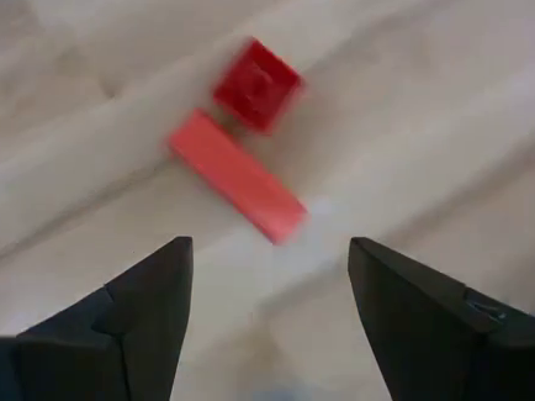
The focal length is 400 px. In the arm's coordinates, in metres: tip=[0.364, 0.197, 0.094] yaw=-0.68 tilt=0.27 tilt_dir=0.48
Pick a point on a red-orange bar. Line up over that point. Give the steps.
Red-orange bar: at (236, 175)
Where the gripper would land: (239, 204)
Error right in the picture ≈ -0.002 m
Error up in the picture ≈ 0.014 m
Picture right, in the arm's axes = (cos(yaw), sin(yaw)) = (cos(-0.68), sin(-0.68)) = (0.778, -0.629)
Picture up, in the arm's axes = (-sin(yaw), cos(yaw)) = (0.629, 0.778)
Move = error right × picture right + error up × picture up = -0.002 × (0.778, -0.629) + 0.014 × (0.629, 0.778) = (0.007, 0.012) m
Target = tip + move = (0.364, 0.197) + (0.007, 0.012) = (0.371, 0.209) m
Length of the move = √(0.007² + 0.012²) = 0.014 m
Lined up to begin with (within 0.02 m)? 0.014 < 0.02, so yes
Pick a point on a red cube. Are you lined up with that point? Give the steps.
Red cube: at (257, 83)
Where the gripper would land: (239, 204)
Error right in the picture ≈ 0.007 m
Error up in the picture ≈ 0.055 m
Picture right, in the arm's axes = (cos(yaw), sin(yaw)) = (cos(-0.68), sin(-0.68)) = (0.778, -0.629)
Picture up, in the arm's axes = (-sin(yaw), cos(yaw)) = (0.629, 0.778)
Move = error right × picture right + error up × picture up = 0.007 × (0.778, -0.629) + 0.055 × (0.629, 0.778) = (0.040, 0.038) m
Target = tip + move = (0.364, 0.197) + (0.040, 0.038) = (0.404, 0.235) m
Length of the move = √(0.040² + 0.038²) = 0.055 m
Lined up (within 0.02 m)? 0.055 ≥ 0.02, so no
